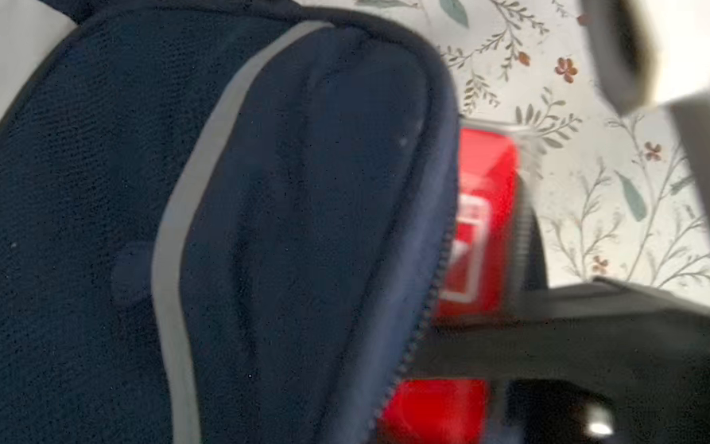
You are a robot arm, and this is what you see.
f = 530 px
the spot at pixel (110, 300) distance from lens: 15cm.
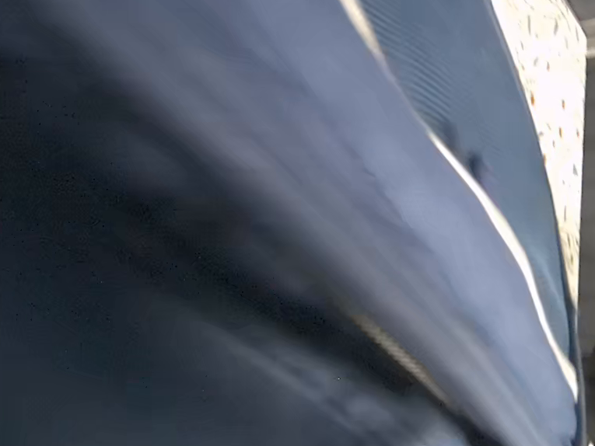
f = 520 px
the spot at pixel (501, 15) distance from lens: 52cm.
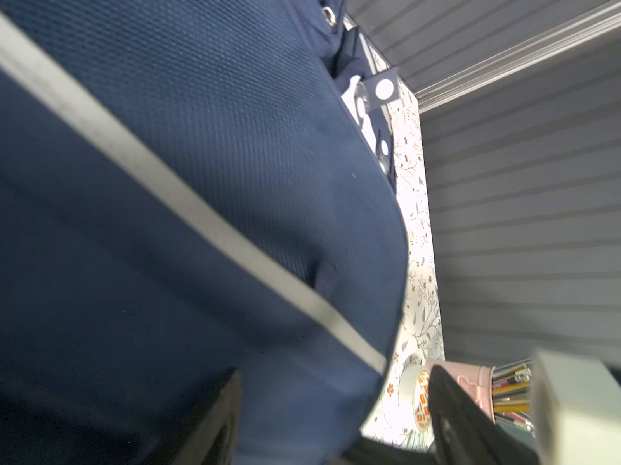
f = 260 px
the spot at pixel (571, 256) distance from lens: 46cm.
